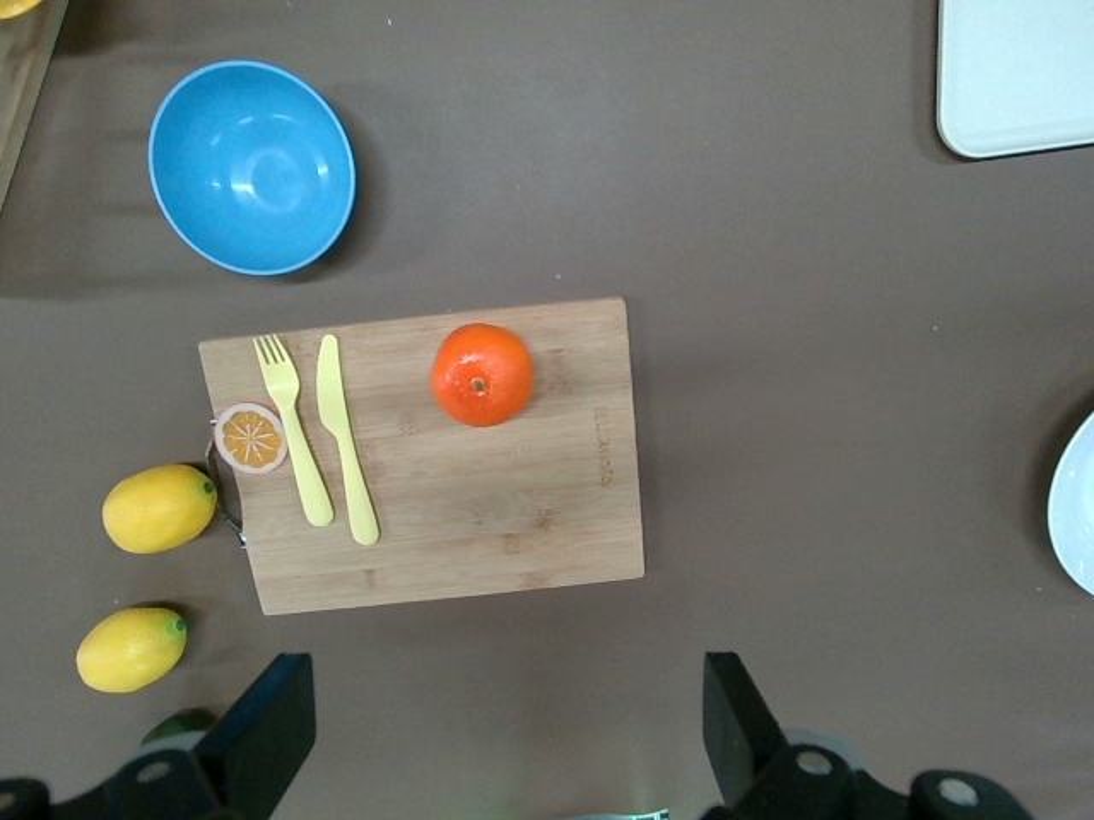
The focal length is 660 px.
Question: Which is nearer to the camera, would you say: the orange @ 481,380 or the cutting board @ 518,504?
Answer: orange

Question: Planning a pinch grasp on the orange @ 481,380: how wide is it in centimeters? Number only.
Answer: 7.1

